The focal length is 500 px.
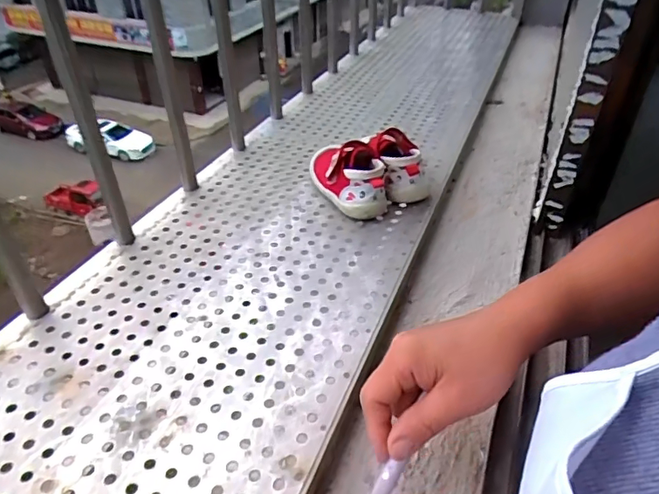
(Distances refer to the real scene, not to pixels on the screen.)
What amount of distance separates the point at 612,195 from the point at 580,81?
0.136 m

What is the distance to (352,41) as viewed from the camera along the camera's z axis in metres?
1.320

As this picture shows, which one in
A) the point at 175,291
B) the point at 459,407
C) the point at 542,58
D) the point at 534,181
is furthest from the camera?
the point at 542,58

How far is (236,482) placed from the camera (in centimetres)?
33.3

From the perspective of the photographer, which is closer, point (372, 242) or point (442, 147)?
point (372, 242)

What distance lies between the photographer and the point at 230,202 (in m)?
0.610

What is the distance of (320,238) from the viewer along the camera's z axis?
549 mm

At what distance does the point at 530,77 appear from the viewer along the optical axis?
1087mm

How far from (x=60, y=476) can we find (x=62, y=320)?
0.152 m

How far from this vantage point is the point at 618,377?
8.93 inches

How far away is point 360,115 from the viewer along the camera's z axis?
0.896 meters

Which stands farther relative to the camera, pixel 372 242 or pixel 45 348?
pixel 372 242

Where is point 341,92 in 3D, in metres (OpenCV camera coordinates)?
(0.025, -0.307, 1.001)

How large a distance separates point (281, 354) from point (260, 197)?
0.254 metres

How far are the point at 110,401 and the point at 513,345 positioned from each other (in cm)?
29.4

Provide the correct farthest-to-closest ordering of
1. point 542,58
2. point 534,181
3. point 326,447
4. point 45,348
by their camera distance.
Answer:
point 542,58
point 534,181
point 45,348
point 326,447

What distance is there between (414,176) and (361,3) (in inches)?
37.85

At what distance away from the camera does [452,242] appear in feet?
1.928

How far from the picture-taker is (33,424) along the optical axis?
0.374 metres

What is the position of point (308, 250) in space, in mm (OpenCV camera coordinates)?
(-22, 4, 530)

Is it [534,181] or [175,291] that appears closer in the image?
[175,291]

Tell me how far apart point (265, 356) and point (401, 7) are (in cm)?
156.7

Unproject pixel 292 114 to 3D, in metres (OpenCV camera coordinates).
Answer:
(-0.063, -0.228, 0.875)
